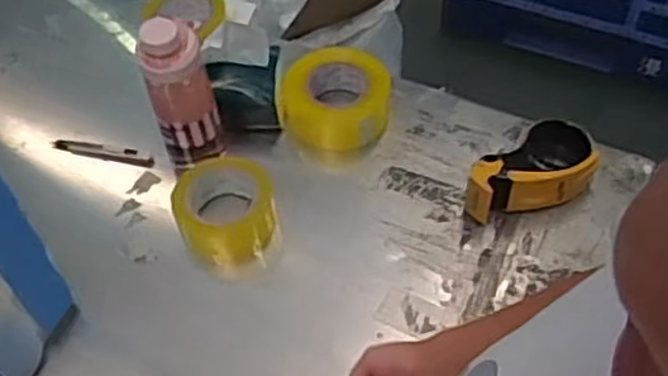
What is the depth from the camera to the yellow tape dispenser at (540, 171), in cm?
96.0
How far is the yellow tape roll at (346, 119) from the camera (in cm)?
102.4
